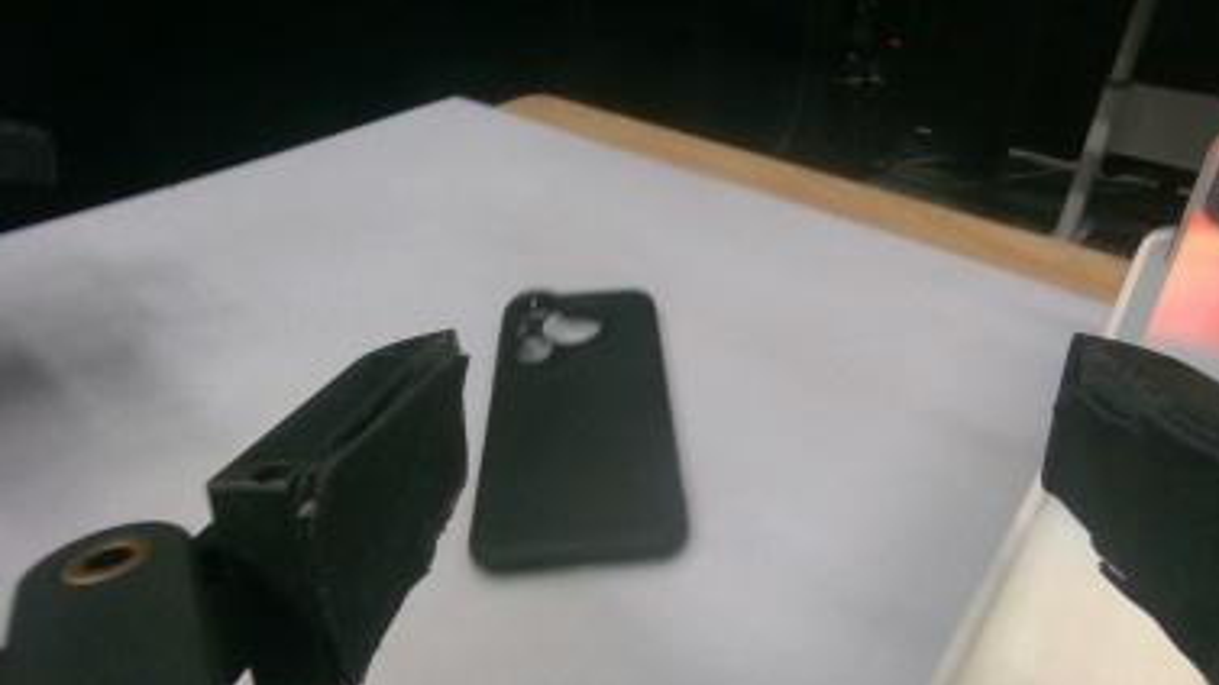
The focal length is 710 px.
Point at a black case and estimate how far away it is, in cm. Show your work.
Pixel: (580, 421)
Edge pixels: (486, 432), (674, 432)
Span in pixels = 674 - 486 = 188 px
Real span ≈ 7.7 cm
Distance from the camera = focal length × real span / span in pixels = 710 × 7.7 / 188 = 29.1 cm
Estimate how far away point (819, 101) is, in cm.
163.3
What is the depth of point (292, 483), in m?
0.061
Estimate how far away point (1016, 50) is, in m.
1.539
